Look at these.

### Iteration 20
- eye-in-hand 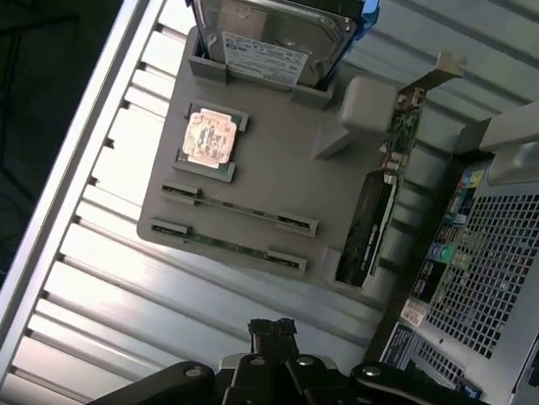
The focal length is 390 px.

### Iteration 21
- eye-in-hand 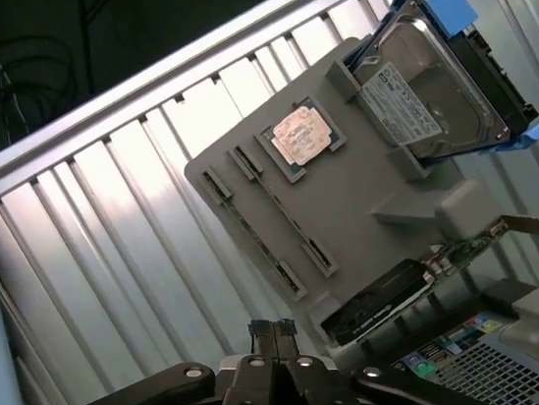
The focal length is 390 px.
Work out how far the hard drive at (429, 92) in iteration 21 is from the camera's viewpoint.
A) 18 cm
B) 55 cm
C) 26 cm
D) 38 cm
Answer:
C)
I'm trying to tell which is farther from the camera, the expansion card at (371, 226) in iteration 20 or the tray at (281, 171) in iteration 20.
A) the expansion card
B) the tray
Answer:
B)

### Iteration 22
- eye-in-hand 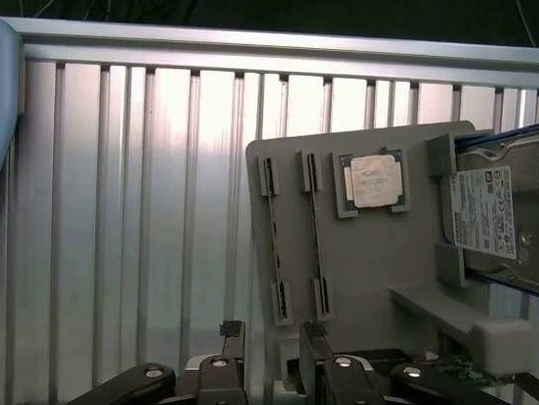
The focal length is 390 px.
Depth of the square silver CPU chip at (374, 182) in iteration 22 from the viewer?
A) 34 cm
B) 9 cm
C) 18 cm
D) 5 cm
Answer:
A)
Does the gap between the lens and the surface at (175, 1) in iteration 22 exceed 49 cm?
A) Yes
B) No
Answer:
A)
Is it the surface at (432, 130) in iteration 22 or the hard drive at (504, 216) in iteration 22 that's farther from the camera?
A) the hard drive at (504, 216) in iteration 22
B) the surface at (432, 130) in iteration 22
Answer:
B)
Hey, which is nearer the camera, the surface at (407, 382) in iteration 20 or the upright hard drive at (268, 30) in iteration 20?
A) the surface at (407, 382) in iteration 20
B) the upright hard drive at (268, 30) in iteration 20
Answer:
A)
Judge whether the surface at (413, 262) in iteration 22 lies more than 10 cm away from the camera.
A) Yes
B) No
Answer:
A)
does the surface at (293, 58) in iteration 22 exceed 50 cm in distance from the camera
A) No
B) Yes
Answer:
A)
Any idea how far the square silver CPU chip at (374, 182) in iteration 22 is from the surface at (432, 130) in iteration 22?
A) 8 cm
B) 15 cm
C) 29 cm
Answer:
A)
